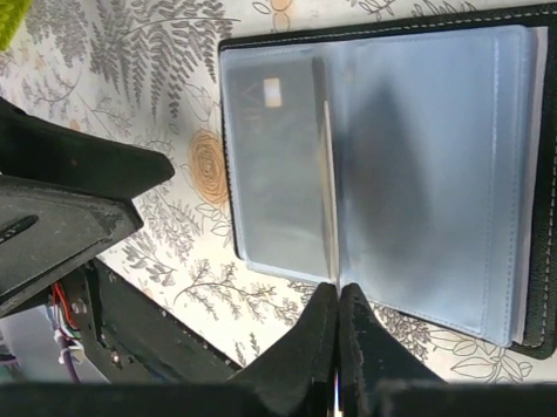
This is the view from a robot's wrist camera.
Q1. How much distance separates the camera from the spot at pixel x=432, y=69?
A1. roughly 147 mm

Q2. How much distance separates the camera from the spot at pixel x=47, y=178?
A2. roughly 272 mm

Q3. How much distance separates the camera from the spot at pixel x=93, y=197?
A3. roughly 205 mm

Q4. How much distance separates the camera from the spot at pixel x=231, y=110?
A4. roughly 222 mm

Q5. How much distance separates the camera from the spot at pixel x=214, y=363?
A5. roughly 319 mm

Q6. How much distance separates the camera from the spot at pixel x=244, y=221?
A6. roughly 233 mm

